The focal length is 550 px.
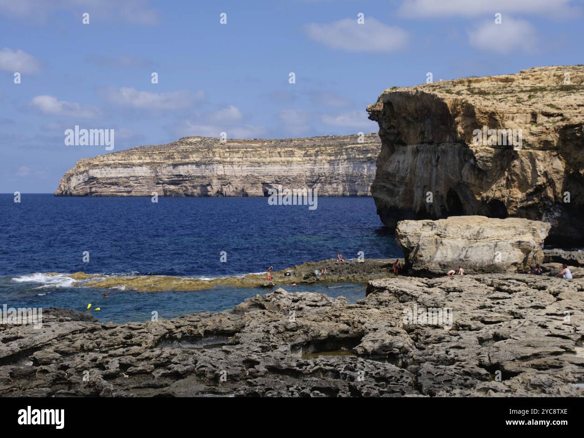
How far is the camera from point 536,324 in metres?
22.5

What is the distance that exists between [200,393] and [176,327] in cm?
733

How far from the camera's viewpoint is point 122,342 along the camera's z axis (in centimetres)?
2243

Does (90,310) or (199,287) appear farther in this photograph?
(199,287)

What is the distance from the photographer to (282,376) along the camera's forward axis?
19.3m

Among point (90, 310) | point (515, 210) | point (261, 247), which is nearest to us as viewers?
point (90, 310)

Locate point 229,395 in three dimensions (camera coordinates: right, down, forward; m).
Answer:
(-1.99, 5.64, 17.64)

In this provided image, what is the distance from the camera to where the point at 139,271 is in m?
47.0

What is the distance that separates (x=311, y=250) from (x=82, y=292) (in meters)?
25.6

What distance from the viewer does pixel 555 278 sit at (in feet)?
98.5

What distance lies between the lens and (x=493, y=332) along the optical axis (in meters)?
22.0

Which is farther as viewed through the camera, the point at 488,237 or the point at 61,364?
the point at 488,237

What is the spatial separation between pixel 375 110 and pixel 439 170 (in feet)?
46.5

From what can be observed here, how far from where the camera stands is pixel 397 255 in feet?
172

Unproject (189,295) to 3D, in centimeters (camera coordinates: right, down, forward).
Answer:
(-680, 511, 3673)

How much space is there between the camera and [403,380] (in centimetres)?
1818

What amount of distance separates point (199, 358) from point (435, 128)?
45920 mm

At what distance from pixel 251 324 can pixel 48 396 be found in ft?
29.9

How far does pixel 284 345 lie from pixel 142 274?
26.0 meters

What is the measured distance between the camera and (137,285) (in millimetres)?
39670

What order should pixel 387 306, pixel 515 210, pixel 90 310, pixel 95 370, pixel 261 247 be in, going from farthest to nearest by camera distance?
pixel 261 247 → pixel 515 210 → pixel 90 310 → pixel 387 306 → pixel 95 370
